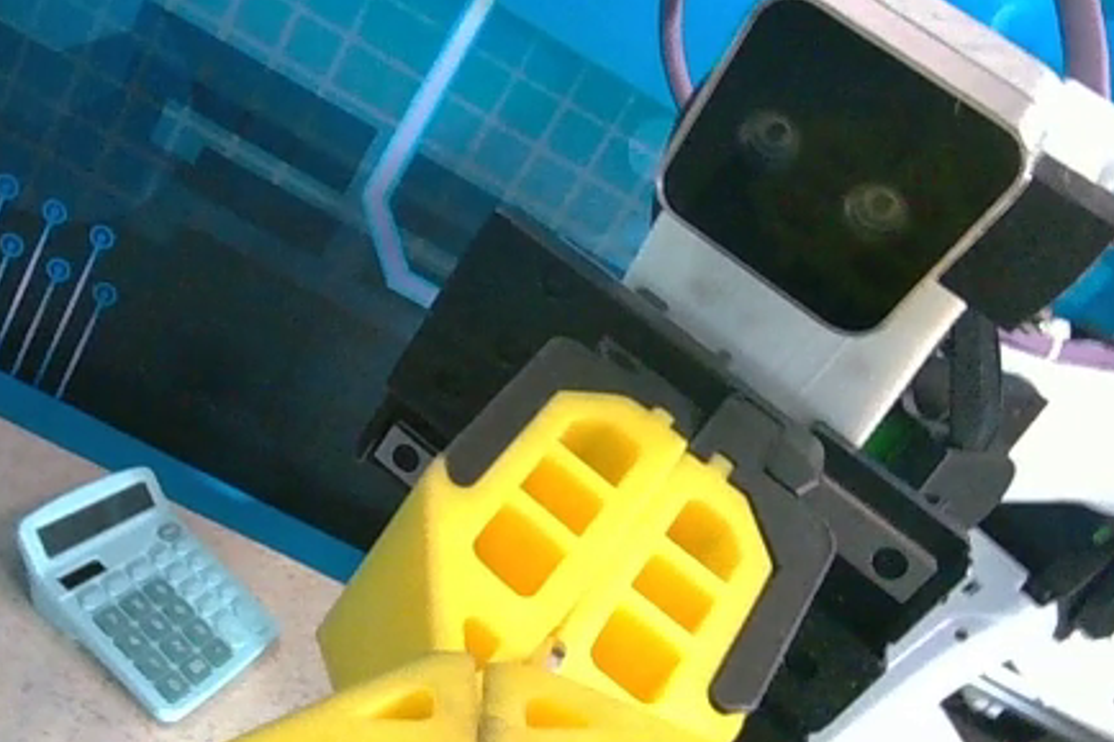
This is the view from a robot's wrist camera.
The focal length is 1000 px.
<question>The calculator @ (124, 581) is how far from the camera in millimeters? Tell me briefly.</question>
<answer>About 587mm.</answer>
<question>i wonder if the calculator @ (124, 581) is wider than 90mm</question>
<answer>Yes</answer>
